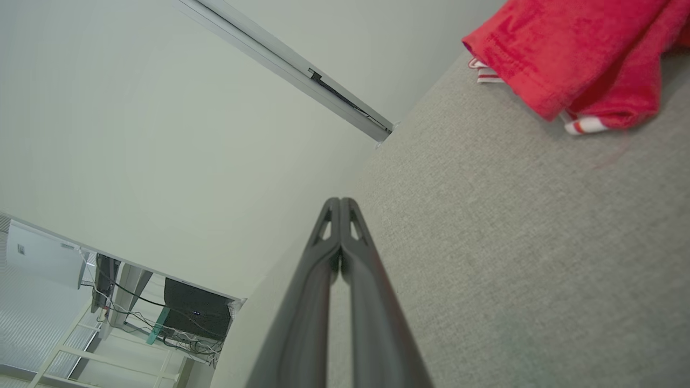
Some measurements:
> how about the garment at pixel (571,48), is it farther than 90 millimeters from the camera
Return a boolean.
true
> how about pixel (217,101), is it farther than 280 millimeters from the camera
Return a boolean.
true
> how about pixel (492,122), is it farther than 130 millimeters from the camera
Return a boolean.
true
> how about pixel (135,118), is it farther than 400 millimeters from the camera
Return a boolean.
true
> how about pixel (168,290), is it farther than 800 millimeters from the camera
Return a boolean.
true
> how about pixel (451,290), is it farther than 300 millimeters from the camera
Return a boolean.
false
